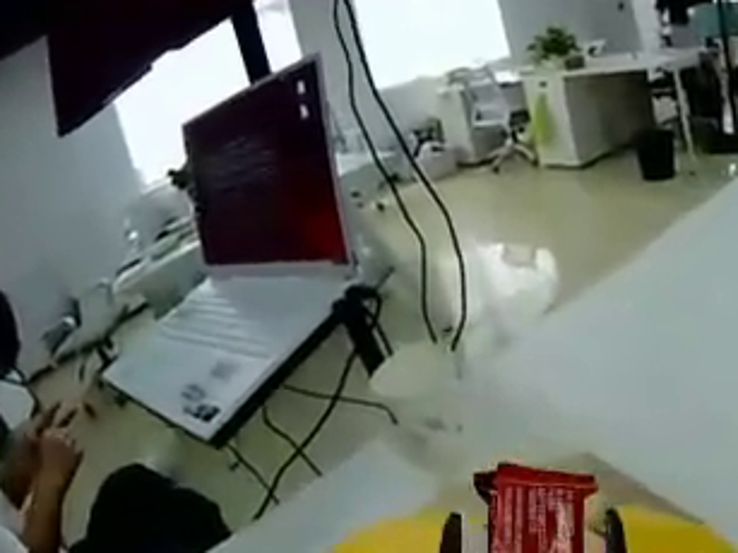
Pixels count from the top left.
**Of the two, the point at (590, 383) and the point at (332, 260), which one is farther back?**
The point at (332, 260).

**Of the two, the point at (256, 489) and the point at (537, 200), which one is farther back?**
The point at (537, 200).

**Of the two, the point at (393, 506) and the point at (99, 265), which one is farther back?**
The point at (99, 265).

